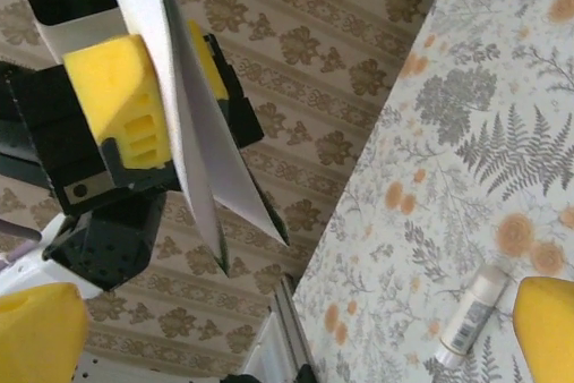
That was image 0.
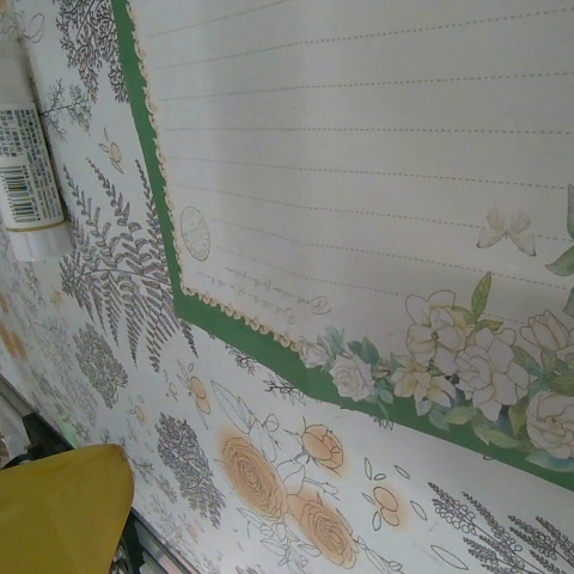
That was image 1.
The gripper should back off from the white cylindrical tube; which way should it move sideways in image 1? Right.
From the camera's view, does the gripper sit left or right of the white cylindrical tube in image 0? Left.
